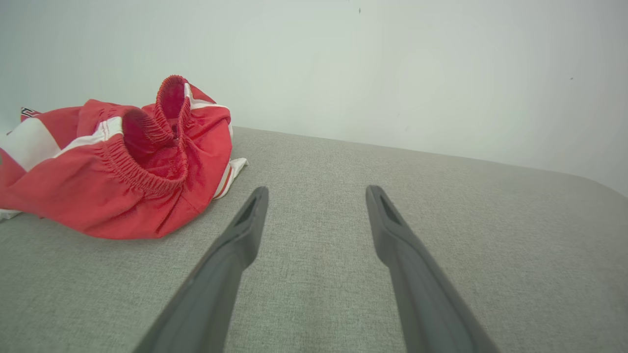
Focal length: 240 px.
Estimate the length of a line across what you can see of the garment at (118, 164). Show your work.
Actual size ≈ 12.0 cm
Endpoints: (104, 102), (135, 238)
Size in the image = √((135 − 104)² + (238 − 102)²) = 139 px
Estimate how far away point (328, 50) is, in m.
0.556
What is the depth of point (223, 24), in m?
0.535
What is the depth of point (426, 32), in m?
0.528
